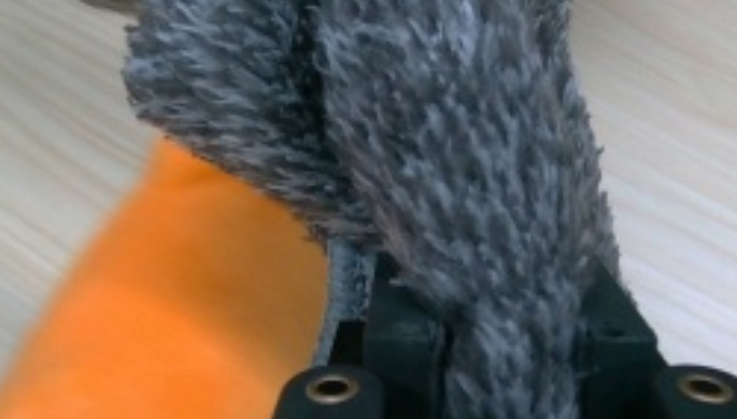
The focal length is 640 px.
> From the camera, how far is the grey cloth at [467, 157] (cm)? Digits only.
7.4
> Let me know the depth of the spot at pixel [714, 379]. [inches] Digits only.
2.7
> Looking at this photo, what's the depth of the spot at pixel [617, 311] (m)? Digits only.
0.076
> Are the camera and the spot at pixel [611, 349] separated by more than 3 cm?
yes
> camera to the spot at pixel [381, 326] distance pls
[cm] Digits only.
7.5
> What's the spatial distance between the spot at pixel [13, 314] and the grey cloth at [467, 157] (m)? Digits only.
0.208
